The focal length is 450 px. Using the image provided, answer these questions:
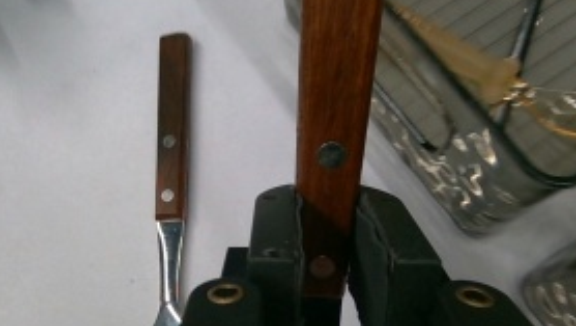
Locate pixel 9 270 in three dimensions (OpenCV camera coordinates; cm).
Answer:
(-13.2, 5.1, 20.6)

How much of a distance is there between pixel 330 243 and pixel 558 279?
107 millimetres

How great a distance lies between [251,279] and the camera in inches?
2.75

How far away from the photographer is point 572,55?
21.6 centimetres

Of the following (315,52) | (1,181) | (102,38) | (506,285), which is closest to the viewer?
(315,52)

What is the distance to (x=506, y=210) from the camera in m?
0.156

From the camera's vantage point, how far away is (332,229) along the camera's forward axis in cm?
8.6

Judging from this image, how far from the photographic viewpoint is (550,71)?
21.4 centimetres

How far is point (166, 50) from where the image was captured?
0.760 ft

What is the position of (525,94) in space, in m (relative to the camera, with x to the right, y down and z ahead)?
(0.108, -0.031, 0.209)

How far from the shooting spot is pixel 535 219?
0.623 feet

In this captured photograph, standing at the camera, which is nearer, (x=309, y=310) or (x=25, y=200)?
(x=309, y=310)

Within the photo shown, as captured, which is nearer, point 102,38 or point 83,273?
point 83,273

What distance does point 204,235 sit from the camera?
20.2 centimetres

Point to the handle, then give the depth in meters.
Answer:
(340,65), 0.076 meters

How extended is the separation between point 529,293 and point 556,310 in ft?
0.044

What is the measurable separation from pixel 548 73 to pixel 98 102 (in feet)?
0.726

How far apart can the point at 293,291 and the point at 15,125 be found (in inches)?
8.82
